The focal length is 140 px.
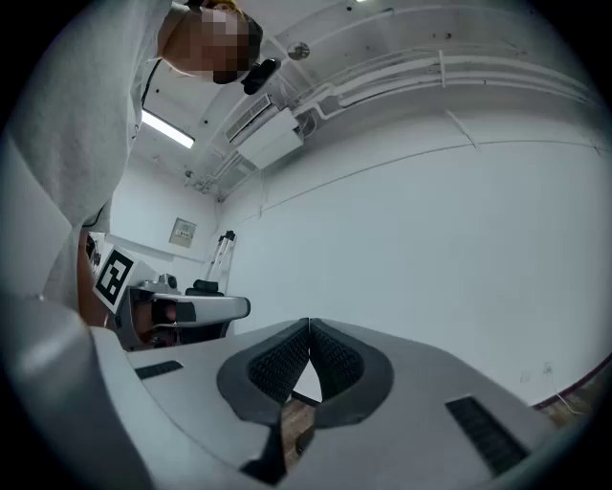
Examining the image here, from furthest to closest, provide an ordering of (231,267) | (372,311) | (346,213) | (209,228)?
(209,228) > (231,267) > (346,213) > (372,311)

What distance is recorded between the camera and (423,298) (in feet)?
2.179

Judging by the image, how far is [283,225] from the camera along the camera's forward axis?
1.522 m

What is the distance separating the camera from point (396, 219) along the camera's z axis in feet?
2.899

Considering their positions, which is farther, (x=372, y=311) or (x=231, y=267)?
(x=231, y=267)

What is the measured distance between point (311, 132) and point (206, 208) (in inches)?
98.79

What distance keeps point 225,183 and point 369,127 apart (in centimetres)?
253.4

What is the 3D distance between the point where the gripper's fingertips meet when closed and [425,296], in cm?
90.6

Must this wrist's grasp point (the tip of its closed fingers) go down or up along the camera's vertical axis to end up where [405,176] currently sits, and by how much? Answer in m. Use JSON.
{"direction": "up", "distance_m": 0.565}

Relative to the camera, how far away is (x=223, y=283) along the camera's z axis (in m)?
1.930

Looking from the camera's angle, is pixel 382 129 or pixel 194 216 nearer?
pixel 382 129

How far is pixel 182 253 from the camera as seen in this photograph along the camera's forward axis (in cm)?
218.5

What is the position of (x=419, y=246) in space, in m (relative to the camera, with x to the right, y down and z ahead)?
(0.684, 0.014, 0.755)

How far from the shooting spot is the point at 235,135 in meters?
1.429

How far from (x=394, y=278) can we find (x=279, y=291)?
37.43 inches

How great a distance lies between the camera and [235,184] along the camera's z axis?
245.8 cm

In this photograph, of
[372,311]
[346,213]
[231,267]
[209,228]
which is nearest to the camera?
[372,311]

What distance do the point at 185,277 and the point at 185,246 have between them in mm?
573

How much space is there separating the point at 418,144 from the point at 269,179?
1.904 metres

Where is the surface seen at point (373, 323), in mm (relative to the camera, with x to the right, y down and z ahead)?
(403, 488, 773)

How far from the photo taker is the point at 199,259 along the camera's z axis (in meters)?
2.427

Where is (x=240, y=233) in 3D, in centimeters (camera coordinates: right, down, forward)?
(-99.0, -15.0, 202.3)

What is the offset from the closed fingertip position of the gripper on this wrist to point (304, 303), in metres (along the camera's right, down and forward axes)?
(-0.015, 0.420, 0.987)

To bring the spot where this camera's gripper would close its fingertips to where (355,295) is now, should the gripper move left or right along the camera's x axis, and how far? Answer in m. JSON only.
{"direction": "right", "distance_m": 0.323}

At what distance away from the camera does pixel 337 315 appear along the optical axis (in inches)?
36.39

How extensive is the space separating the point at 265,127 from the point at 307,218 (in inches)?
46.36

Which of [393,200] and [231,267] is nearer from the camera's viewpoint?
[393,200]
